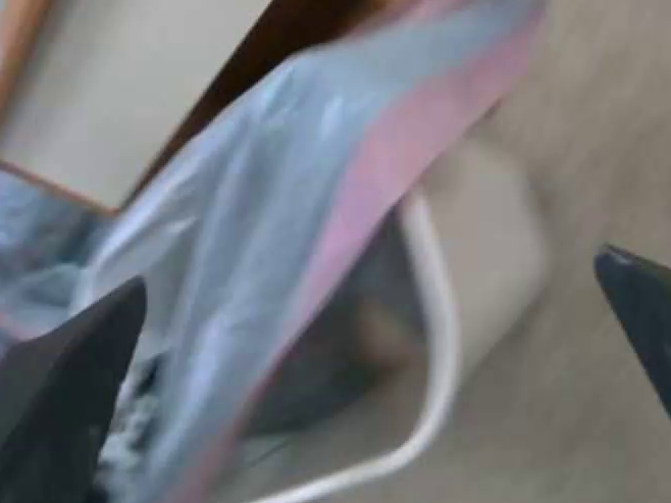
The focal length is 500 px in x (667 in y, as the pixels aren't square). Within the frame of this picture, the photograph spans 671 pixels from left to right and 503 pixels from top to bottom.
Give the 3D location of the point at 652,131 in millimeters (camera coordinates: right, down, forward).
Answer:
(302, -86, 468)

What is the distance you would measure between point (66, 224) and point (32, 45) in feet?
1.953

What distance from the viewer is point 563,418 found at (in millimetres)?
474

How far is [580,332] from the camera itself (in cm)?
47.8

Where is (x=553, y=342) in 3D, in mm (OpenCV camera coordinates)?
(214, 66, 493)

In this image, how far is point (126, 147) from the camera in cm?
54.9

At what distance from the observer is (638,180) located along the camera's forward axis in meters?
0.466

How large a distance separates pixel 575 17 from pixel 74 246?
915 millimetres

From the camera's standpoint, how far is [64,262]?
972 mm

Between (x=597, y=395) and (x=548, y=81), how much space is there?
26.2cm

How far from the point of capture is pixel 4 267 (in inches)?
36.77

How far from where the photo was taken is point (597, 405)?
0.456 metres

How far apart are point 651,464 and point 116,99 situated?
0.553 meters

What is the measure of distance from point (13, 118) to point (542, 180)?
54.5cm

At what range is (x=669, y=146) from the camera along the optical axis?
45.5 centimetres

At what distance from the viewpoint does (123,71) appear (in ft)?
1.573

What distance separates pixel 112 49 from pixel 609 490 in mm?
537

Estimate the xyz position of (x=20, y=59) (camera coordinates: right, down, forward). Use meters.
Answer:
(-0.284, -0.130, 0.438)
